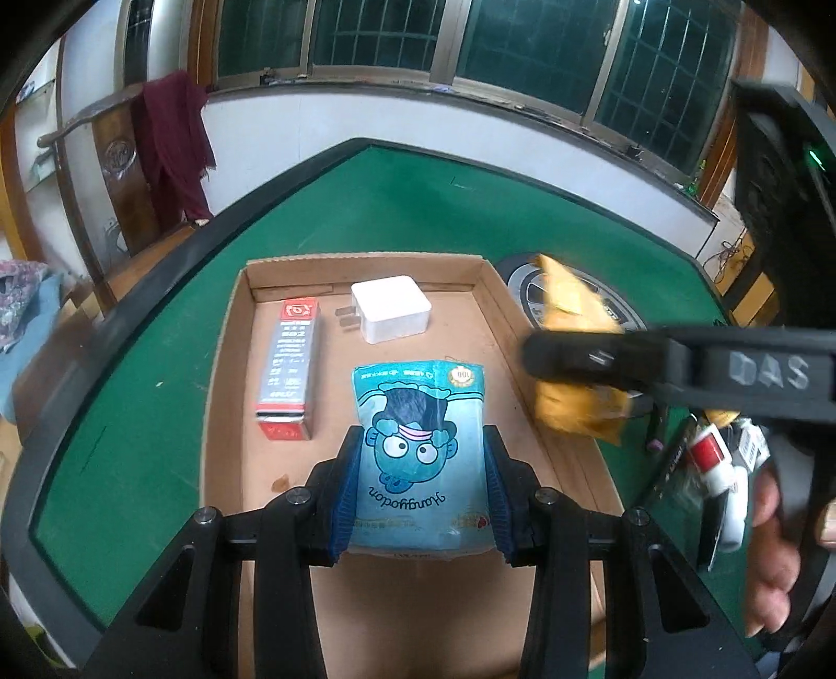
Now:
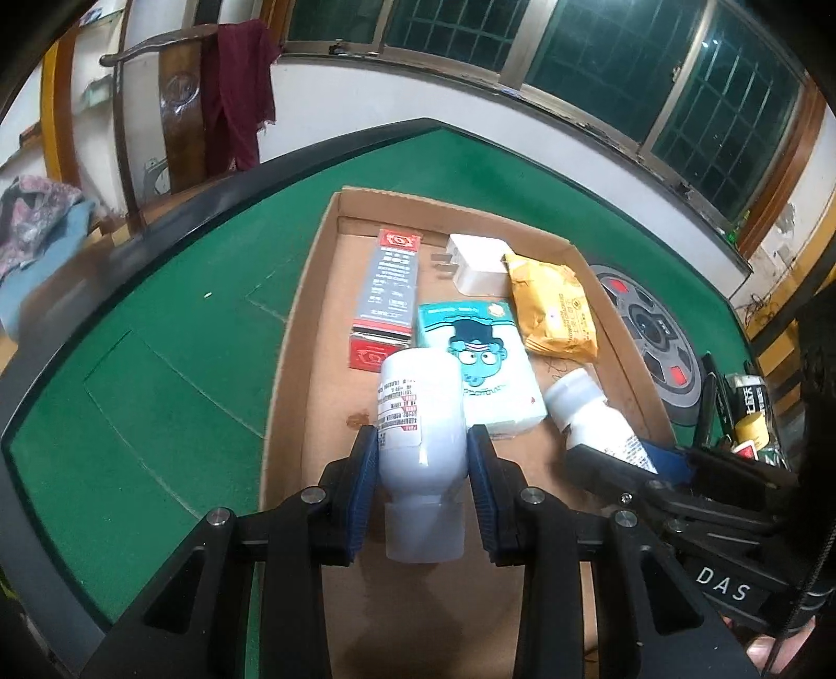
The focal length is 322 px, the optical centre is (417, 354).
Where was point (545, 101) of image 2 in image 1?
[479, 91]
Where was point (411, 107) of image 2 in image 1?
[347, 124]
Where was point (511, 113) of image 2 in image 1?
[446, 110]
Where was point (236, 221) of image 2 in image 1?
[171, 307]
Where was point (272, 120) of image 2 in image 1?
[213, 166]
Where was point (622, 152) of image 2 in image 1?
[565, 127]
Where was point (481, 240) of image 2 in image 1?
[384, 282]
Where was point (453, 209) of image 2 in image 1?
[352, 257]
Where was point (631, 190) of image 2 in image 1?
[580, 163]
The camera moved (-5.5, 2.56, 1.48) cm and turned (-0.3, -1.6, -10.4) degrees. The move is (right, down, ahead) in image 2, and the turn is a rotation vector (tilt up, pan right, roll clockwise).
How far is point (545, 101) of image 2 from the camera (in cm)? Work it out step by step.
In image 1: (479, 91)
Lens distortion: too large to triangulate
Depth by eye ≈ 91.9 cm
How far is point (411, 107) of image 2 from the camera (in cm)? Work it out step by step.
In image 1: (347, 124)
Lens distortion: too large to triangulate
Depth by eye ≈ 103.6 cm
